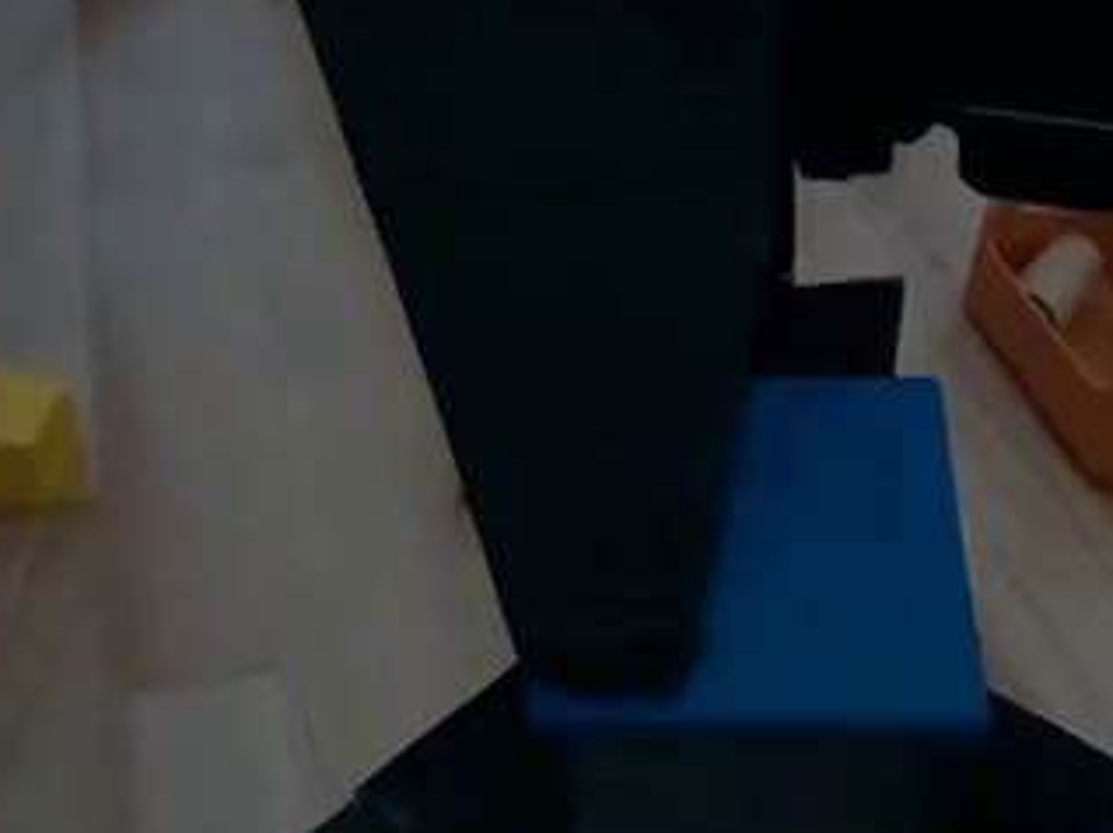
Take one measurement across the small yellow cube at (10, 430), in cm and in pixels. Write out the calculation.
Physical size: about 4.4 cm
Edges: (10, 369), (10, 509)
Size in the image = 509 - 369 = 140 px
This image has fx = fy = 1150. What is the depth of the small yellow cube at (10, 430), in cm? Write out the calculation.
Distance from the camera = focal length * physical size / size in the image = 1150 * 4.4 / 140 = 36.1 cm
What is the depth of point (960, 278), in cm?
53.6
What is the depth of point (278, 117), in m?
0.53
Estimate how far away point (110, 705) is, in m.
0.32
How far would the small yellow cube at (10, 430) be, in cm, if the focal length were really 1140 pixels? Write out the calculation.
Distance from the camera = focal length * physical size / size in the image = 1140 * 4.4 / 140 = 35.8 cm
